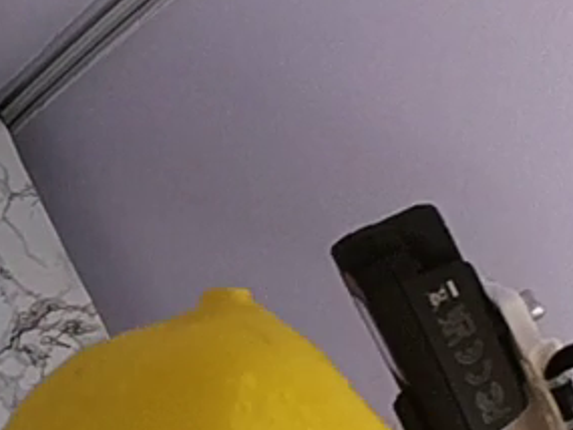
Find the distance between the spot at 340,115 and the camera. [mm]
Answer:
I'd estimate 562 mm.
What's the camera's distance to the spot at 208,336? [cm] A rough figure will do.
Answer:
The camera is 7 cm from the spot at 208,336.
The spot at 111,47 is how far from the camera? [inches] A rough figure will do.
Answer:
25 in or so.
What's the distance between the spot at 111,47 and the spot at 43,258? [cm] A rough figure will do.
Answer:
Approximately 22 cm.
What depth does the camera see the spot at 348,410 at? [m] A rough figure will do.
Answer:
Its depth is about 0.07 m.
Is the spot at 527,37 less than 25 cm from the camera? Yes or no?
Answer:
No
